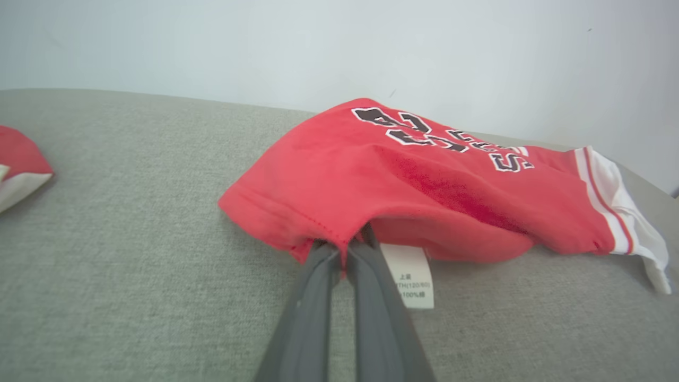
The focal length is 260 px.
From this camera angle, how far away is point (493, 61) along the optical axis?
1.709 feet

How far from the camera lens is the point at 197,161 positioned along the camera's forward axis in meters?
0.20

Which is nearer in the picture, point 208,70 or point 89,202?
point 89,202

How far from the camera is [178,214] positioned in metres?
0.16

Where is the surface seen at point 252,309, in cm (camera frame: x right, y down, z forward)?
(-4.4, 5.3, 12.8)

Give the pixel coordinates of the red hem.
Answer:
[297,227]

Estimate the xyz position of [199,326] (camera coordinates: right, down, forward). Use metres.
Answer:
(-0.066, 0.057, 0.119)

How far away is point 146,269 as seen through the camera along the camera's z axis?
0.13m

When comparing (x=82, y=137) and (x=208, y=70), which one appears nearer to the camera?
(x=82, y=137)

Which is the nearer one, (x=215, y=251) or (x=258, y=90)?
(x=215, y=251)

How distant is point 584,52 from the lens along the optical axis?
1.748 ft

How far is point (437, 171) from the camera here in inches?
6.85

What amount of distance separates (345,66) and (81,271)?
48.8 centimetres

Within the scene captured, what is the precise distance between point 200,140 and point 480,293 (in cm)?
25.2

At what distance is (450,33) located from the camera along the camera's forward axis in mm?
479

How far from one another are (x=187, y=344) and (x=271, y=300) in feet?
0.14

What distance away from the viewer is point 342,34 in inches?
17.89

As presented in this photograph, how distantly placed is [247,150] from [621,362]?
303mm

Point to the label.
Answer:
(411, 275)
